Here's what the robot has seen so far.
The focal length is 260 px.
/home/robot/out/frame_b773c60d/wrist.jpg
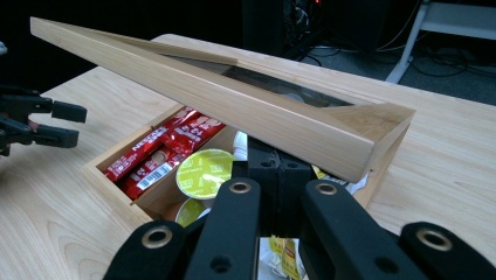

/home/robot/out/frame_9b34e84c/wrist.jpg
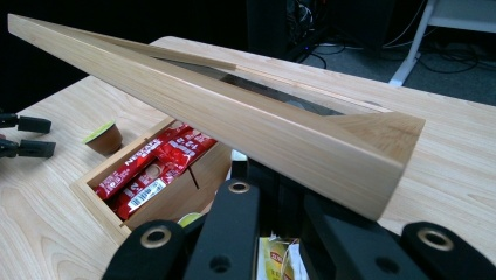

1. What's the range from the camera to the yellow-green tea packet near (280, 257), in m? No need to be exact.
0.17 metres
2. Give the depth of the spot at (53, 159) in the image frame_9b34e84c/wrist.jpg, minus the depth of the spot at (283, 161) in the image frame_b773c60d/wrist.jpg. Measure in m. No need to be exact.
0.29 metres
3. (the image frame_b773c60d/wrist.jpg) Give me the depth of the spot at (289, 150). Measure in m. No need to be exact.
0.08 metres
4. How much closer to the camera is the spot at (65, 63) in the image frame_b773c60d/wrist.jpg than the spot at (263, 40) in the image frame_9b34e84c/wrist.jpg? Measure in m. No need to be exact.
0.63 metres
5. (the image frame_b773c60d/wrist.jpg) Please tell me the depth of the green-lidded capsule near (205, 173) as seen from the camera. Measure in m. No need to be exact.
0.21 metres
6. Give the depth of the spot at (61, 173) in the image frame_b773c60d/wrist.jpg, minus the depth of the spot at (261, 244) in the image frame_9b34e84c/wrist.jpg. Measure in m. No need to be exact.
0.17 metres
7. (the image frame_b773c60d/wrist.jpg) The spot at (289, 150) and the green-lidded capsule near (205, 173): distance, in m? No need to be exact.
0.14 metres
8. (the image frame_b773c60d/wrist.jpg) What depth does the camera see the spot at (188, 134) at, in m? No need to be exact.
0.25 metres
